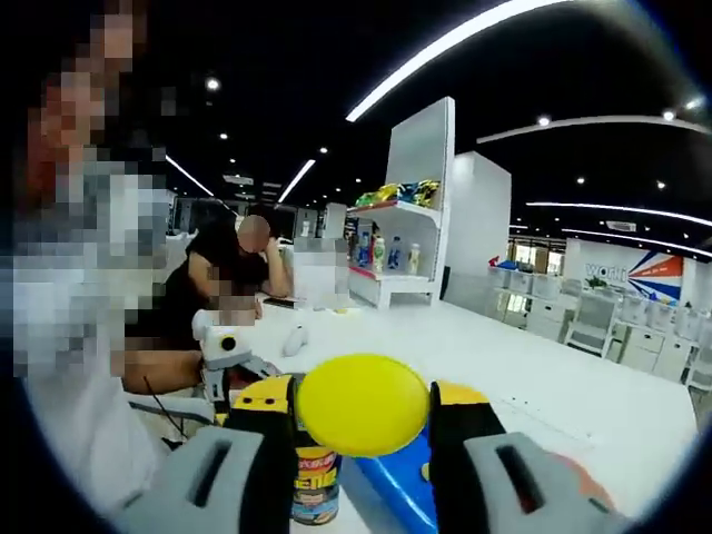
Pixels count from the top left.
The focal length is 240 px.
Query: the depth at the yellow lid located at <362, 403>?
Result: 8.5cm.
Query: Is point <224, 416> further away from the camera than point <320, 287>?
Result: No.
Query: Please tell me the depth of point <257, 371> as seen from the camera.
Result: 29.3cm.
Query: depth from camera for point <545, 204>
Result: 387.2cm.
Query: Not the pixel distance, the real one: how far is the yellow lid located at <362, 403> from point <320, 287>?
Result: 108.2cm.
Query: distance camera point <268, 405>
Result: 7.3cm.
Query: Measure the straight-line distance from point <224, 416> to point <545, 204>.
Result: 566.4cm.
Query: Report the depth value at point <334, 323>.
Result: 87.3cm.
